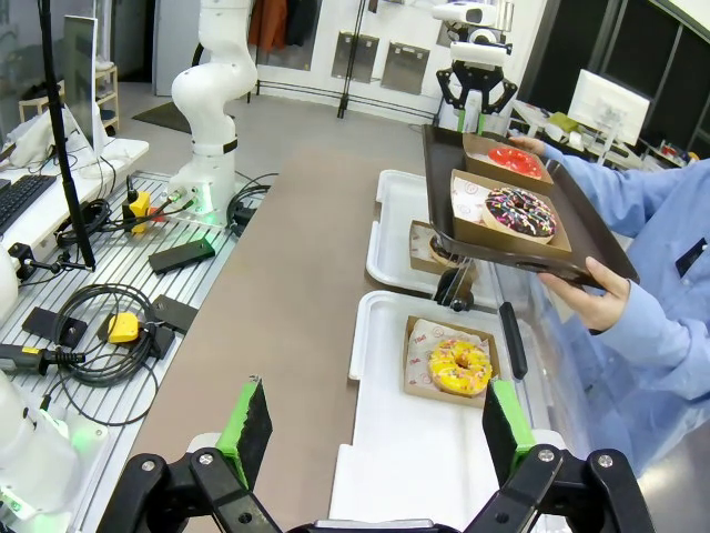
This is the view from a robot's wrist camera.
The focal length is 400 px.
depth reading for the yellow donut at x=459, y=365 ... 21.9 in
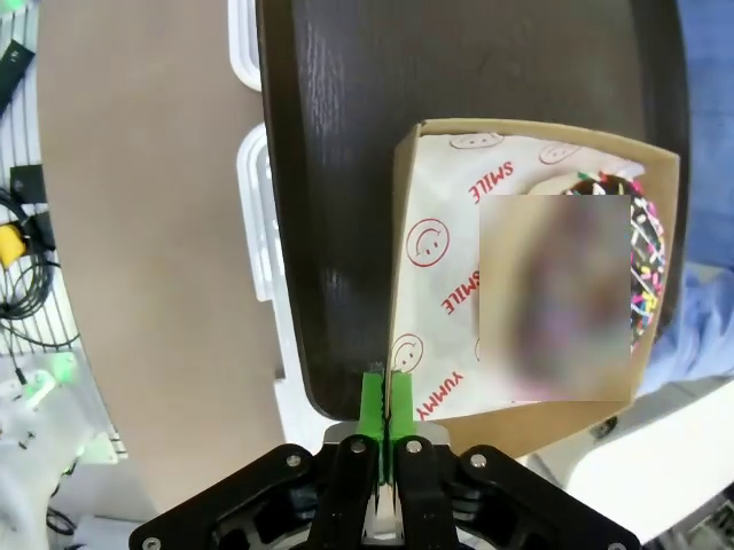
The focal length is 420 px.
depth reading for the spot at pixel x=690, y=520 ... 87.4 in
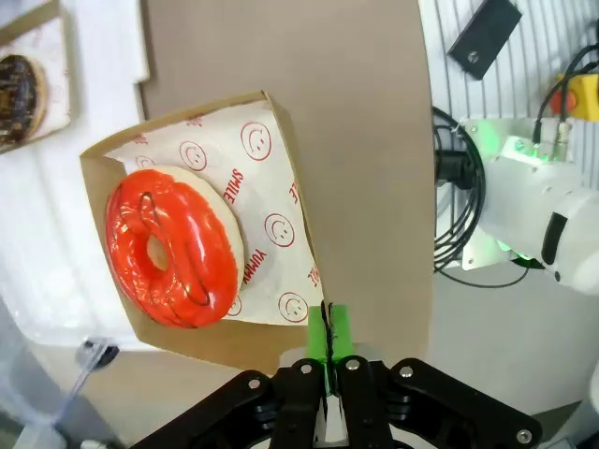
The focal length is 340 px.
depth reading for the cardboard tray at x=280, y=169 ... 6.0 in
